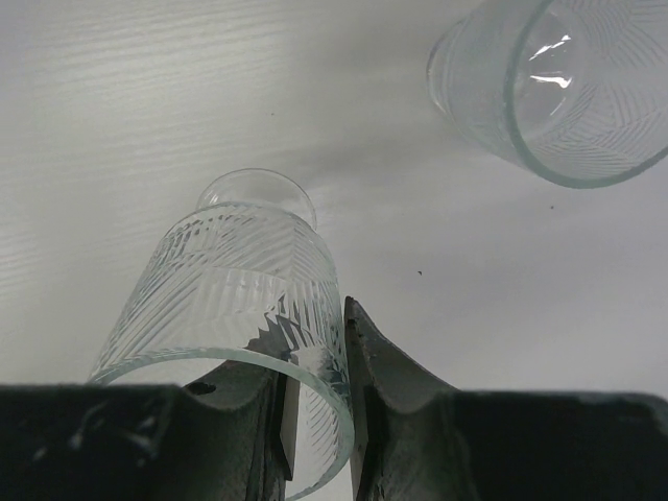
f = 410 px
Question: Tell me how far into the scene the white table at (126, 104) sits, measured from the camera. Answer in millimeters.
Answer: 219 millimeters

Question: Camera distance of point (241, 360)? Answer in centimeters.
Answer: 8.9 centimeters

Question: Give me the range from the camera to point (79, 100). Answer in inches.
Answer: 8.5 inches

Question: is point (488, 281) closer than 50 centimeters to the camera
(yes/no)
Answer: Yes

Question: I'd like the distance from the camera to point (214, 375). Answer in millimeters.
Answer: 82 millimeters

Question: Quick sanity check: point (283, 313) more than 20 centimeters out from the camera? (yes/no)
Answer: No

